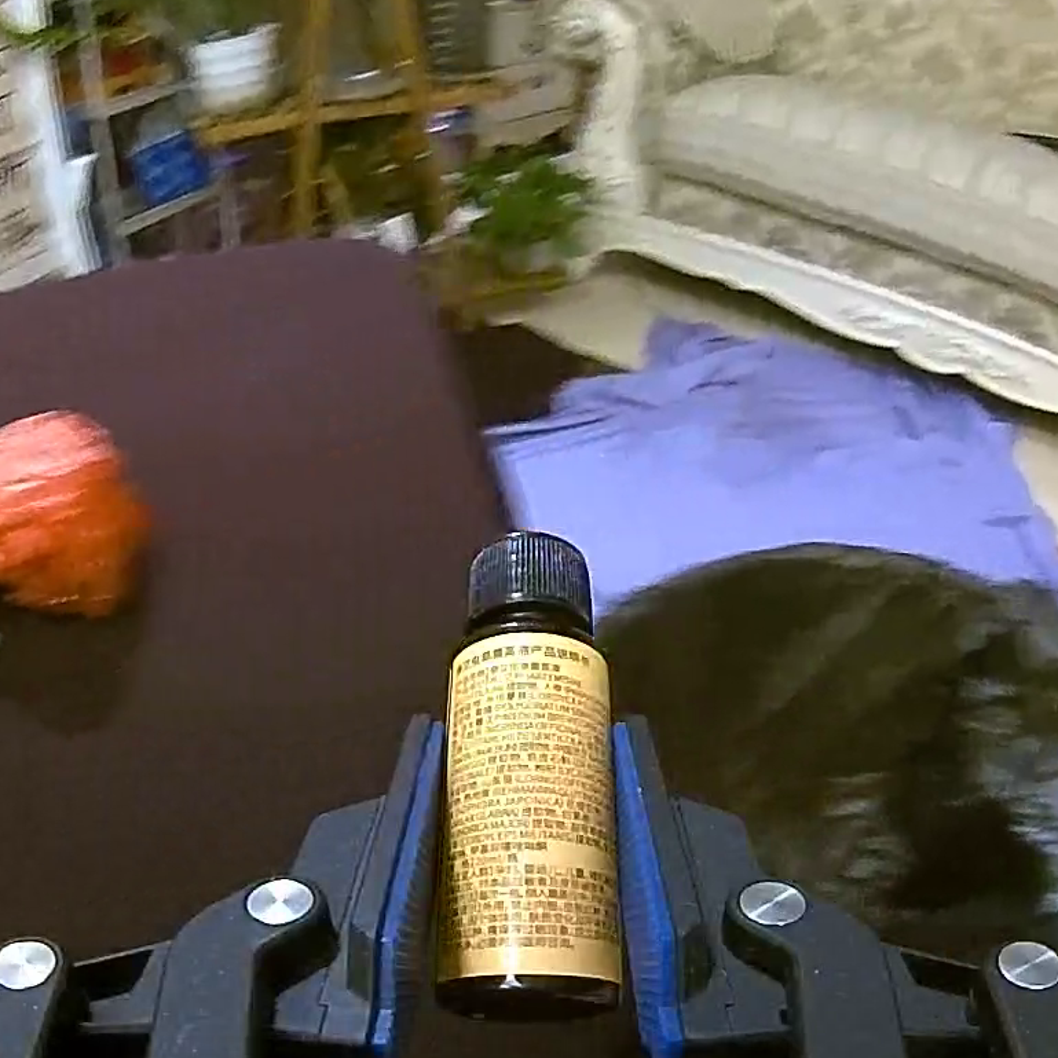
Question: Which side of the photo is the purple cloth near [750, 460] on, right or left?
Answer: right

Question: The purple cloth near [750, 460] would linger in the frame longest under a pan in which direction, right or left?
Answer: right

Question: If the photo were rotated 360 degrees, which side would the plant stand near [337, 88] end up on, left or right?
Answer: left

